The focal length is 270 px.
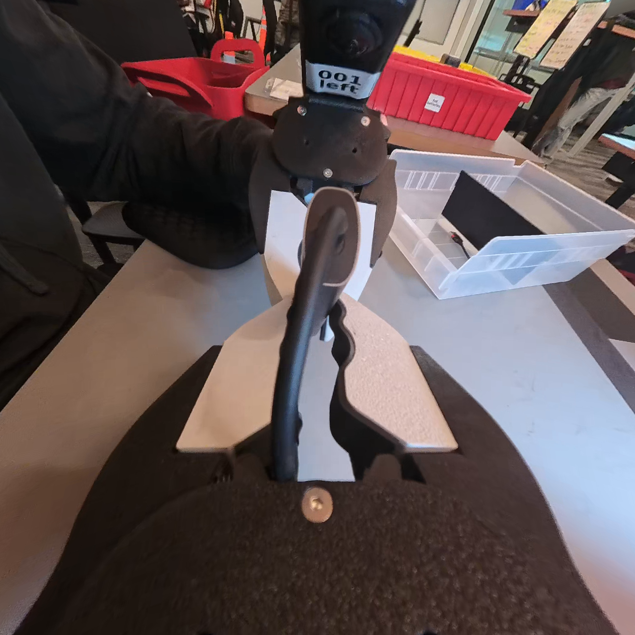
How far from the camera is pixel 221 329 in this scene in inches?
10.14

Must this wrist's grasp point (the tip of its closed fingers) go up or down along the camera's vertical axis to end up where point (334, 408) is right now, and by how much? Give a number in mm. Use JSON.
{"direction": "down", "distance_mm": 35}

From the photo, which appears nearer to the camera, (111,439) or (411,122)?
(111,439)

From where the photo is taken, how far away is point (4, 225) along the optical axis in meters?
0.21

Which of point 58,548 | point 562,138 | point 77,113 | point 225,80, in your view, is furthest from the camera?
point 562,138

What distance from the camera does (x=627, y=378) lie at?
31.2 cm

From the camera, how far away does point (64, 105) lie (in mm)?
252

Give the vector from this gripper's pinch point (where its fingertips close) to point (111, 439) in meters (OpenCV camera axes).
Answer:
(-0.142, 0.093, 0.040)

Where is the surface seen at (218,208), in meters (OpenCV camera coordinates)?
(-0.130, -0.143, 0.351)

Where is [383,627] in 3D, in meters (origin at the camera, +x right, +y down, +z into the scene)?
(0.009, 0.043, 0.037)

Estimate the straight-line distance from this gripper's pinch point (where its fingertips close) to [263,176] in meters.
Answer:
0.09

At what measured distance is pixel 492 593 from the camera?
40 mm

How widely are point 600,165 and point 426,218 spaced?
19.886 ft

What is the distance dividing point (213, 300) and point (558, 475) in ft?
1.15

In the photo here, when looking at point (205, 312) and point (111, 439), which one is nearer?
point (111, 439)

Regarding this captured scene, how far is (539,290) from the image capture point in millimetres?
398

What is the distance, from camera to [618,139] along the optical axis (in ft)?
5.13

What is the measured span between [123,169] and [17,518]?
332mm

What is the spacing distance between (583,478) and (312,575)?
30.7cm

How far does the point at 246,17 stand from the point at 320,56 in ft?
19.86

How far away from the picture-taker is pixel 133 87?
292mm

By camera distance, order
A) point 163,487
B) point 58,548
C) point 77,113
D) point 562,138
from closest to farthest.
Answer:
1. point 163,487
2. point 58,548
3. point 77,113
4. point 562,138

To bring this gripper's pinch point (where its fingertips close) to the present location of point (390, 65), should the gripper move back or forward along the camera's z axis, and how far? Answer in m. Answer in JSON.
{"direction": "forward", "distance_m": 0.470}

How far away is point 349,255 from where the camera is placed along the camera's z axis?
0.08m

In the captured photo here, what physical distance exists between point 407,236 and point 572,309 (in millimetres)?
263

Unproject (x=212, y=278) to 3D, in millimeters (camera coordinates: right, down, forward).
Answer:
(-117, -43, 298)

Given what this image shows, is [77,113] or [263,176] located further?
[77,113]
